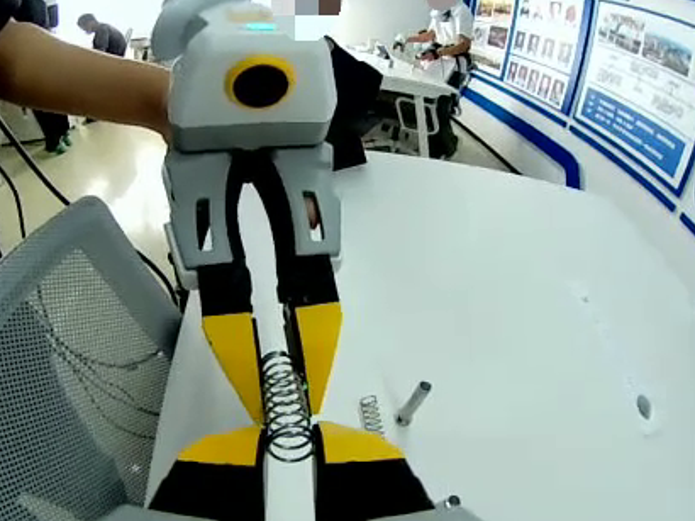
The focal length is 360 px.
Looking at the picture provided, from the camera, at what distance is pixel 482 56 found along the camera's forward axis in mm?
3541

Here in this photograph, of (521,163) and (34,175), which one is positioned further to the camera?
(521,163)

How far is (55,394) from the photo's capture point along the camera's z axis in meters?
0.198

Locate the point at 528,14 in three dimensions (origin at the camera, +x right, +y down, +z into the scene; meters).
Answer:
(1.898, -2.364, 2.587)

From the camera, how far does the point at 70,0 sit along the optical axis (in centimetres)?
272.9

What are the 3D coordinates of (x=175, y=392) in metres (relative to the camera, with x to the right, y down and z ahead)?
(-0.152, 0.121, 0.281)

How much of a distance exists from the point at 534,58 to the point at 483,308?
3.377 m

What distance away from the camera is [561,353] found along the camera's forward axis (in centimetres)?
40.7

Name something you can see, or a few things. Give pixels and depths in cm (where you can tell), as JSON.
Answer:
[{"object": "pin", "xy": [412, 403], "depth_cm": 28.3}, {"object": "spring", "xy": [287, 406]}]

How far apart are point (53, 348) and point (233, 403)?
16.4 centimetres

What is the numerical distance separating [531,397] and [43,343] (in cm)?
47.8

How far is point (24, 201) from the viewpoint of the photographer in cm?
167.7

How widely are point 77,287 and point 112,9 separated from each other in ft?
16.714

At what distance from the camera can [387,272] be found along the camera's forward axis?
0.474 m

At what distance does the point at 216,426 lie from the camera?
26.6 centimetres

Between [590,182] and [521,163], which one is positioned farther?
[521,163]

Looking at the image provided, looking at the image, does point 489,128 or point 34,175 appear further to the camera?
point 489,128

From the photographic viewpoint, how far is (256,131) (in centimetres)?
15.4
